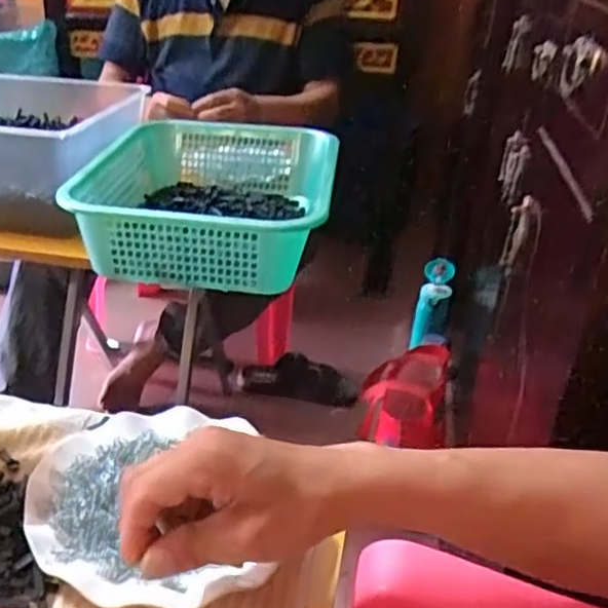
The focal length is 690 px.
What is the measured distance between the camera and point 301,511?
1.144ft

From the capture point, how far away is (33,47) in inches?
65.63

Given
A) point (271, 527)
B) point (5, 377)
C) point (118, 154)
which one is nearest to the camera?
point (271, 527)

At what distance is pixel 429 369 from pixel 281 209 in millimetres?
380

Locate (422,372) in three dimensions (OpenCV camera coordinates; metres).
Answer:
(0.195, 0.117, 1.176)

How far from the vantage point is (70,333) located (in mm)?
1269

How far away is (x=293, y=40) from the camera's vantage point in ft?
4.924

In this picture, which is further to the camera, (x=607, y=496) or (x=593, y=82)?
(x=593, y=82)

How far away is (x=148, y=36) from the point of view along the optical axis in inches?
58.10

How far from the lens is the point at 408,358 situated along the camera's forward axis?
1.187 metres

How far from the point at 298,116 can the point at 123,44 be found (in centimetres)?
40.4

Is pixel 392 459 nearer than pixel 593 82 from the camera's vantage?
Yes

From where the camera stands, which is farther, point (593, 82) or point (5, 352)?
point (5, 352)

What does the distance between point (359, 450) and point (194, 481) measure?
98 mm

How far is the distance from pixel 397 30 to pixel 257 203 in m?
0.947

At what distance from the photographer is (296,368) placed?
4.995 ft

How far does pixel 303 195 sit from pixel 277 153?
7.2cm

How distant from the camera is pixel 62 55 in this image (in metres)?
1.711

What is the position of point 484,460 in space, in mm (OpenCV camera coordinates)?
(101, 89, 397)

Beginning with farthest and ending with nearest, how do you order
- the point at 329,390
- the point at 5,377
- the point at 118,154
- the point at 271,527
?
the point at 329,390 → the point at 5,377 → the point at 118,154 → the point at 271,527

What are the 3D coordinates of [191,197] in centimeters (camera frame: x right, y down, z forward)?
(-16.1, -14.9, 98.9)

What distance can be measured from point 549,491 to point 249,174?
0.770m

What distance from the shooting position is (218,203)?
3.213 feet
